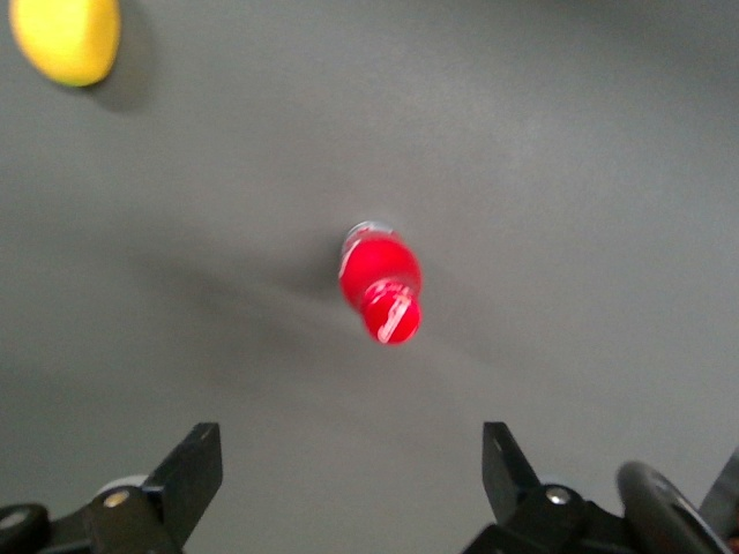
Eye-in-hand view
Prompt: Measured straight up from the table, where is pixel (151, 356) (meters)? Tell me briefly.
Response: Its height is 0.000 metres.

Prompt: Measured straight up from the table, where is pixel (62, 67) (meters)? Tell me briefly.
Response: It's 0.034 metres up.

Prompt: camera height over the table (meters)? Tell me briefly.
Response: It's 0.364 metres up.

